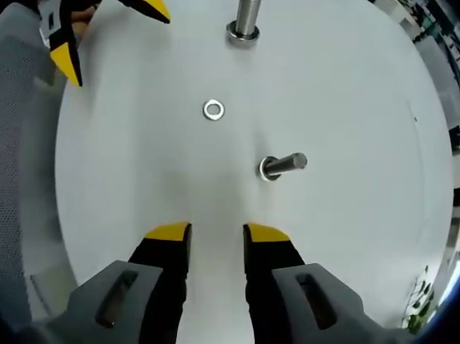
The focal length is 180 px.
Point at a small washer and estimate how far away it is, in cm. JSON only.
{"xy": [214, 117], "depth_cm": 15.1}
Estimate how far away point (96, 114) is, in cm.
15.3
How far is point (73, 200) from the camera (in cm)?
13.6
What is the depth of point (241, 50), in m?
0.167
